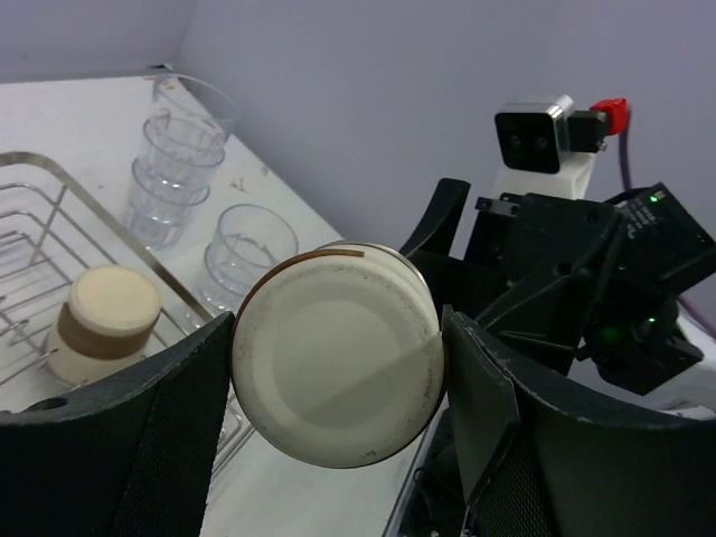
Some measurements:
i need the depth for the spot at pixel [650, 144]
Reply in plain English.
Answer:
It's about 576 millimeters away.
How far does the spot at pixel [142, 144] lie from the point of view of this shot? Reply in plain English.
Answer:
It's 444 millimeters away.
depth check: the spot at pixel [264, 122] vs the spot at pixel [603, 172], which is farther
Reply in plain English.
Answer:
The spot at pixel [264, 122] is deeper.
